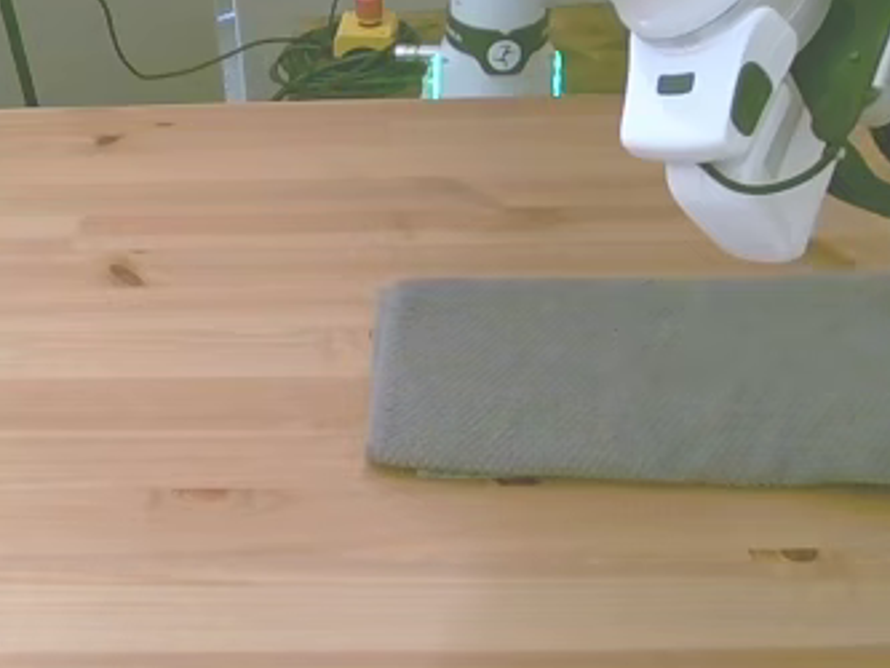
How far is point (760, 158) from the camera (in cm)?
50.9
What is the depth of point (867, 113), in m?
0.57
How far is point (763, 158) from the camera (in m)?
0.51
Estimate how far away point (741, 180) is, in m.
0.49
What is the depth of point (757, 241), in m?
0.51
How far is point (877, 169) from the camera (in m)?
0.57
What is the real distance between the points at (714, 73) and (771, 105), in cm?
3.5
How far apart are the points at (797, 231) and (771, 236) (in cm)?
2.4
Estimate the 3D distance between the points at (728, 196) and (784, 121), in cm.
5.6
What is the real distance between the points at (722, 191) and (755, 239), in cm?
3.5
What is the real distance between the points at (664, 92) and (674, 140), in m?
0.03
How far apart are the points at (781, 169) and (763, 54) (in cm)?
6.7
